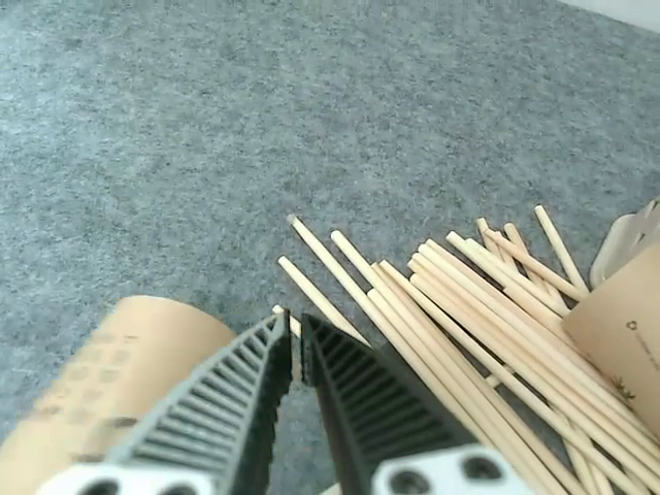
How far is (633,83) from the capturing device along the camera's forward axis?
1.124 feet

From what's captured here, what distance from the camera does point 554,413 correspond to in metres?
0.20

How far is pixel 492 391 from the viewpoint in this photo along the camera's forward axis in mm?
202

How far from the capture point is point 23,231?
8.54 inches

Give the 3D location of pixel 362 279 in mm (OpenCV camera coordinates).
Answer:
(17, 15, 227)

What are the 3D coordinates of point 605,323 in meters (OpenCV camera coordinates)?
(0.113, 0.030, 0.191)

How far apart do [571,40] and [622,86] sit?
5.3 centimetres

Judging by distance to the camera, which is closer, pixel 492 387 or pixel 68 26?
pixel 492 387

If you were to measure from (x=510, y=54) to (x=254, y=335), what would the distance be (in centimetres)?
31.5

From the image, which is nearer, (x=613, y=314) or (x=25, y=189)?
(x=613, y=314)

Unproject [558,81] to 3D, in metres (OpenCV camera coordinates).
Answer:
(0.163, -0.118, 0.331)

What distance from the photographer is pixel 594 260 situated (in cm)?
25.5

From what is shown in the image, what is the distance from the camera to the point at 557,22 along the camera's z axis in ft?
1.21

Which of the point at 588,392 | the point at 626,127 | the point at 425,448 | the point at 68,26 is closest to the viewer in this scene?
the point at 425,448

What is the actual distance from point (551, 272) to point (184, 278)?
181 millimetres

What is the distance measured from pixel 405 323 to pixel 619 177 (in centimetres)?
18.2

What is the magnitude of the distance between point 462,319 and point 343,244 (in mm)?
66

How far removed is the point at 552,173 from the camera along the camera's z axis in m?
0.28

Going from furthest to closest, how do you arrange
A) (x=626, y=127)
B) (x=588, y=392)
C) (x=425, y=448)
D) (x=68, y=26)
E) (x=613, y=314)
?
1. (x=626, y=127)
2. (x=68, y=26)
3. (x=588, y=392)
4. (x=613, y=314)
5. (x=425, y=448)

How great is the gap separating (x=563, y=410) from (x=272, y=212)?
6.42 inches

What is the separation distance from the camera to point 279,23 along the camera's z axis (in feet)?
1.05

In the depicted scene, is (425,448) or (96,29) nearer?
(425,448)

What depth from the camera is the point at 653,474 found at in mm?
198
